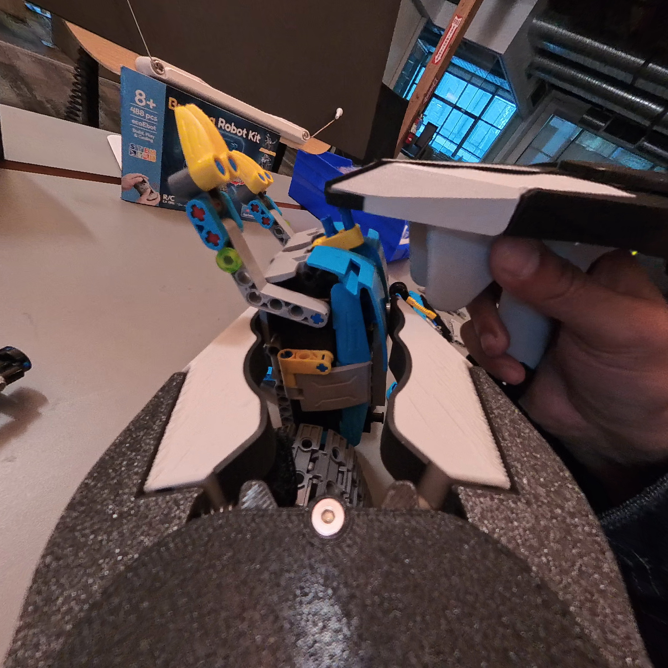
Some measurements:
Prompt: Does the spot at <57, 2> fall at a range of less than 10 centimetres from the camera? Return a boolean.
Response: false

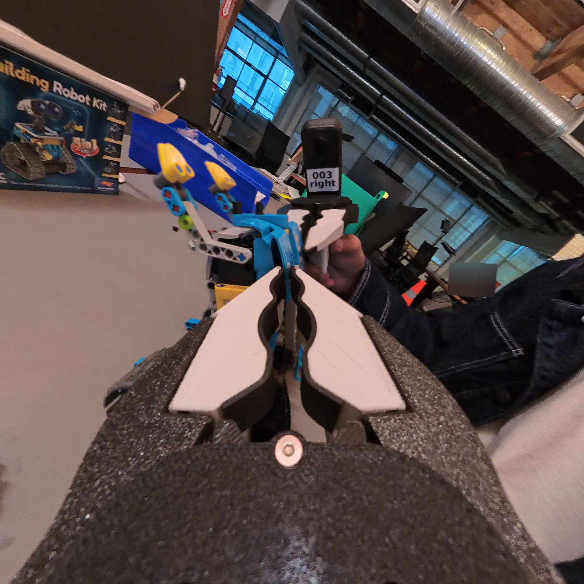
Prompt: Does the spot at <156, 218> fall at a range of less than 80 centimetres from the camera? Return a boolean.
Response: true

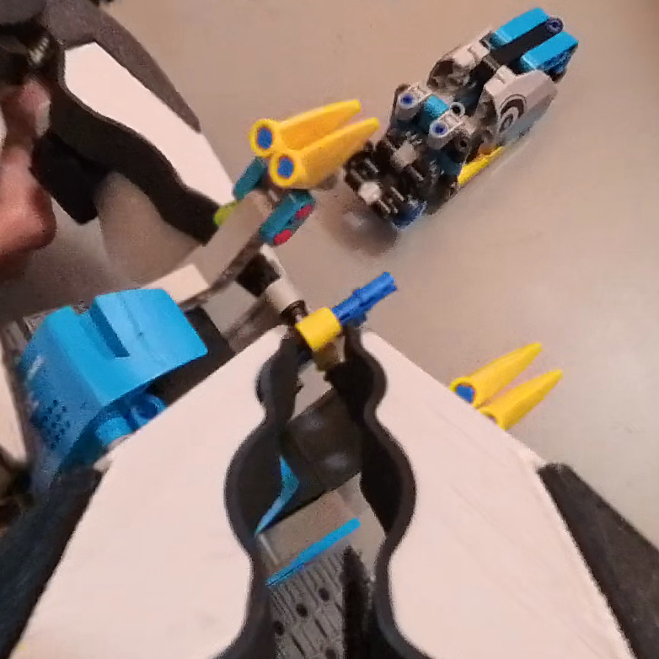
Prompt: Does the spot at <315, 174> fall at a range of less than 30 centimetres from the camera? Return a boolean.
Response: true

